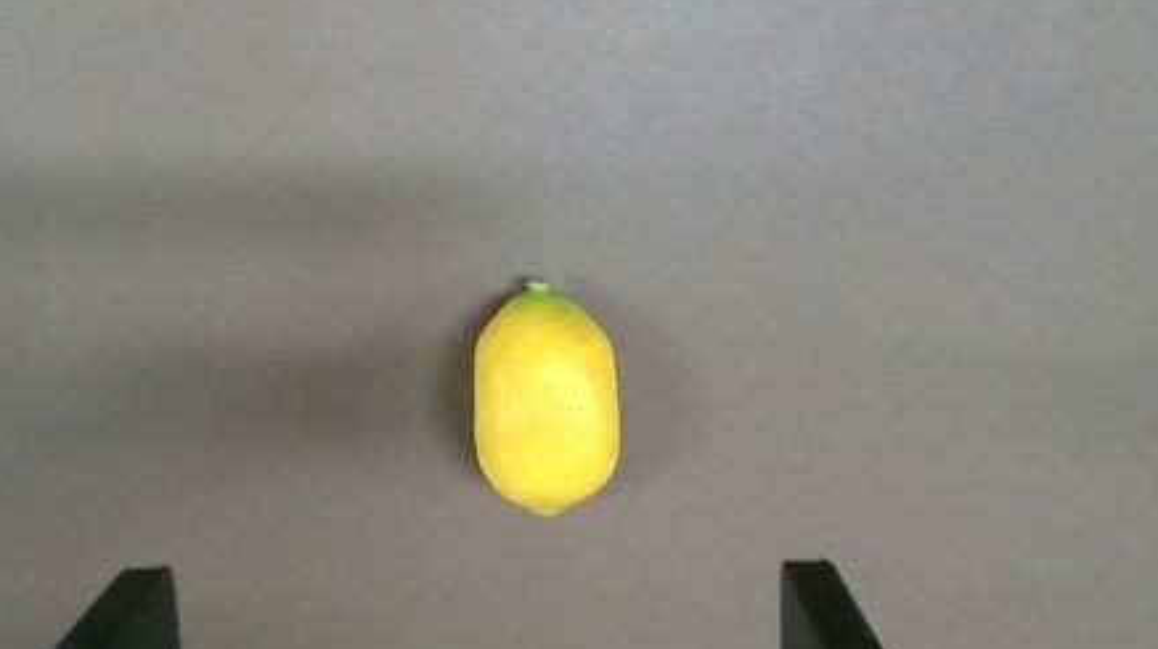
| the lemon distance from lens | 38.1 centimetres |
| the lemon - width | 5.6 centimetres |
